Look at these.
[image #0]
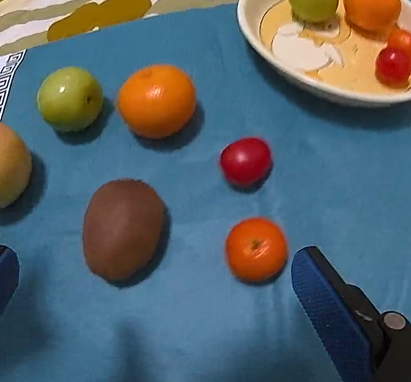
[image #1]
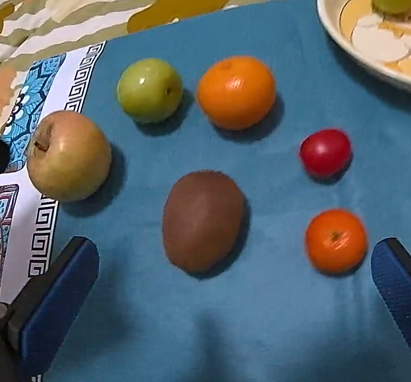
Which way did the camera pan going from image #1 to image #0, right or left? right
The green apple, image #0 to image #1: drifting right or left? right
